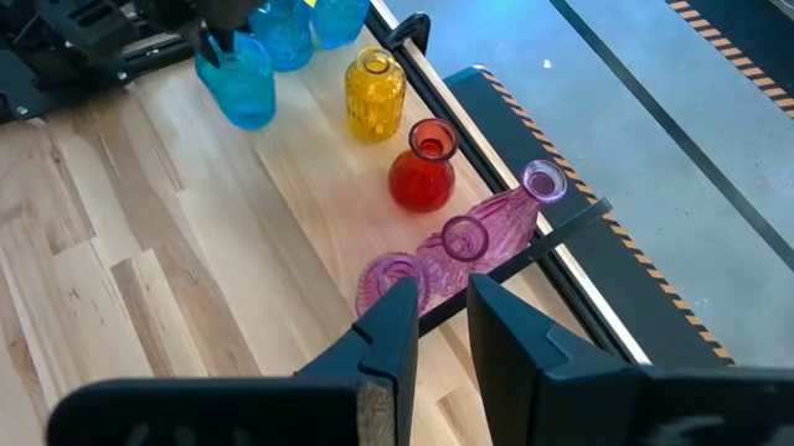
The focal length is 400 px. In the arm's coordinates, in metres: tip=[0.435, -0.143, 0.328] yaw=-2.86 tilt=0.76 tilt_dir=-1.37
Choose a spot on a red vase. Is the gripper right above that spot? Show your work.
Red vase: pixel (419, 172)
Spot straight below the gripper: (391, 365)
Error right in the image ≈ 0.019 m
Error up in the image ≈ 0.163 m
Image right, in the arm's axes = (cos(yaw), sin(yaw)) = (cos(-2.86), sin(-2.86)) = (-0.961, -0.278)
Image up, in the arm's axes = (-sin(yaw), cos(yaw)) = (0.278, -0.961)
Move = error right * image right + error up * image up = 0.019 * (-0.961, -0.278) + 0.163 * (0.278, -0.961) = (0.027, -0.162) m
Target = tip + move = (0.435, -0.143) + (0.027, -0.162) = (0.462, -0.305) m
Distance to move = sqrt(0.027^2 + (-0.162)^2) = 0.164 m
Lined up (within 0.02 m)? 0.164 >= 0.02, so no
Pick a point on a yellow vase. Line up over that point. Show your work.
Yellow vase: pixel (376, 74)
Spot straight below the gripper: (391, 365)
Error right in the image ≈ -0.024 m
Error up in the image ≈ 0.247 m
Image right, in the arm's axes = (cos(yaw), sin(yaw)) = (cos(-2.86), sin(-2.86)) = (-0.961, -0.278)
Image up, in the arm's axes = (-sin(yaw), cos(yaw)) = (0.278, -0.961)
Move = error right * image right + error up * image up = -0.024 * (-0.961, -0.278) + 0.247 * (0.278, -0.961) = (0.092, -0.231) m
Target = tip + move = (0.435, -0.143) + (0.092, -0.231) = (0.527, -0.374) m
Distance to move = sqrt(0.092^2 + (-0.231)^2) = 0.249 m
Lined up before moving (within 0.02 m)? 0.249 >= 0.02, so no
